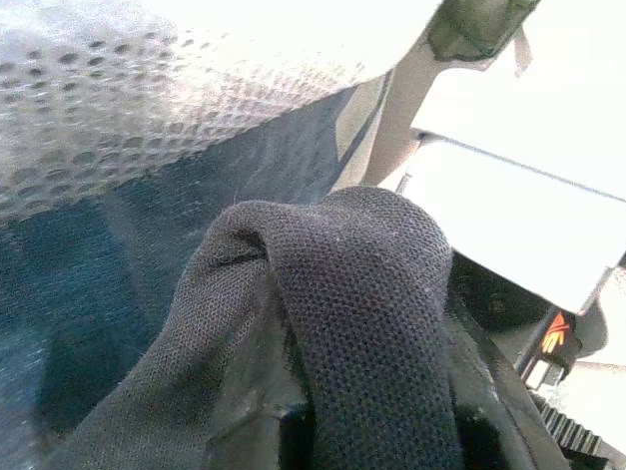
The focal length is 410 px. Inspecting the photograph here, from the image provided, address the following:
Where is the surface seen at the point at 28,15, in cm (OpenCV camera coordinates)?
(-6.1, -4.7, 8.7)

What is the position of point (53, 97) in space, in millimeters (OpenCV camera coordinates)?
(-68, -36, 106)

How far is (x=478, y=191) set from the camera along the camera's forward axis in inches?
3.08

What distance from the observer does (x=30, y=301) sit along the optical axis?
16.1 centimetres

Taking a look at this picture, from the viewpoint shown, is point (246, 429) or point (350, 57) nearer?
point (246, 429)

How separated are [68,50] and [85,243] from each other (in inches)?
3.42

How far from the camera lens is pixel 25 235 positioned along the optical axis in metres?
0.14

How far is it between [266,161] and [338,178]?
147 mm

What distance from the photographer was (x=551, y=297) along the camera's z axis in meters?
0.07

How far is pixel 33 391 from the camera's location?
0.621 feet

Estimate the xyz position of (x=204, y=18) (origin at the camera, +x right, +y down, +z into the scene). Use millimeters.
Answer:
(-32, -64, 119)

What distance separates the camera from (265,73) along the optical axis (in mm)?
164

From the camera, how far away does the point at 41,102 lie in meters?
0.10

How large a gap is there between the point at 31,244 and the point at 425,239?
142 mm

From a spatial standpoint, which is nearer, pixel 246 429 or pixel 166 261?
pixel 246 429

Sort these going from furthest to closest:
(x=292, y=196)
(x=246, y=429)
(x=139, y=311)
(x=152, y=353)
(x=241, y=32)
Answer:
(x=292, y=196) > (x=139, y=311) > (x=241, y=32) > (x=152, y=353) > (x=246, y=429)

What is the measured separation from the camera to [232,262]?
0.331 feet

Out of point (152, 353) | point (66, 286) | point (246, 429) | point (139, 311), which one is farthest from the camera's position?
point (139, 311)

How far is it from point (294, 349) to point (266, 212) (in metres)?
0.03

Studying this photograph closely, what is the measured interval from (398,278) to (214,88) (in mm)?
117

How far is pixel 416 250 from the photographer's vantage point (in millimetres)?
65

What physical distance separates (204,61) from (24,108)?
54 mm

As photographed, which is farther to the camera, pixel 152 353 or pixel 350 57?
pixel 350 57
